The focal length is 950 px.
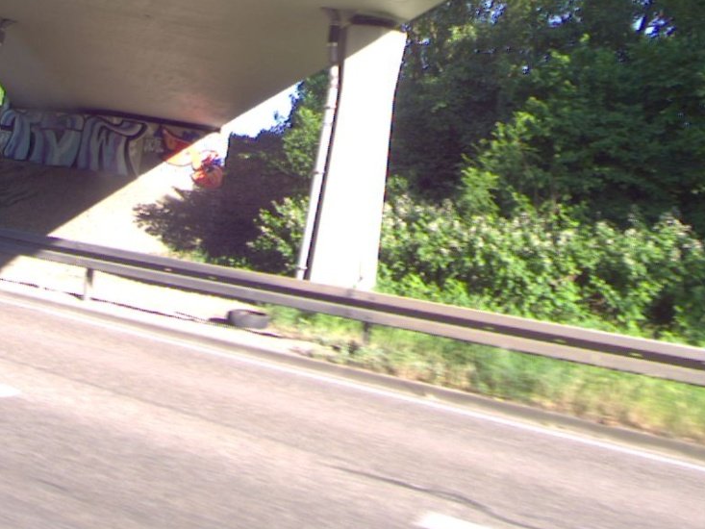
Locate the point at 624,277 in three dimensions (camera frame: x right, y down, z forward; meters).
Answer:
(5.08, 0.21, 18.80)

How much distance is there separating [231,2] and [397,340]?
22.4 ft

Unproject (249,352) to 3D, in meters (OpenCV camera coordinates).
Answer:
(-1.09, 0.88, 9.98)

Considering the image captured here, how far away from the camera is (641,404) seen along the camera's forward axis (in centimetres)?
864

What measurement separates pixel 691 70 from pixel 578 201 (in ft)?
12.1

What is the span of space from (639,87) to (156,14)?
38.4 feet

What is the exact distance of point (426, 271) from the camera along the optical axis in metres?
19.9

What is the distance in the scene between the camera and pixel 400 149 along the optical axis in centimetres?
2663

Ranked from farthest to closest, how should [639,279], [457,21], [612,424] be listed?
1. [457,21]
2. [639,279]
3. [612,424]

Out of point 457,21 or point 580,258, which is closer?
point 580,258

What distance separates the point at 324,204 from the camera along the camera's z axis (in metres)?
15.3

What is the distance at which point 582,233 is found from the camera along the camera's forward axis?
1987cm

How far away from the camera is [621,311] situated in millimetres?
18693

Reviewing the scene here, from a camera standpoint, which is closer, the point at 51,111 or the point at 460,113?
the point at 460,113

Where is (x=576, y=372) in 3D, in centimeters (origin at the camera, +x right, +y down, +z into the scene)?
(197, 92, 891)

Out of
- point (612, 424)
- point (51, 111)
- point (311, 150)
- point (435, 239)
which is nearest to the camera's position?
point (612, 424)

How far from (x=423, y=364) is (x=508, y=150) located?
1232cm

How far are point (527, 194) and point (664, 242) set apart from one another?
442 cm

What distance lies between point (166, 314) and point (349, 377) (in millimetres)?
3733

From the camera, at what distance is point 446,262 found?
759 inches

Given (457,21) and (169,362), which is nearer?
(169,362)

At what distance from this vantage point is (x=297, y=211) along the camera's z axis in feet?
89.9

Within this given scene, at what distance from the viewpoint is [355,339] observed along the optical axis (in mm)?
11712
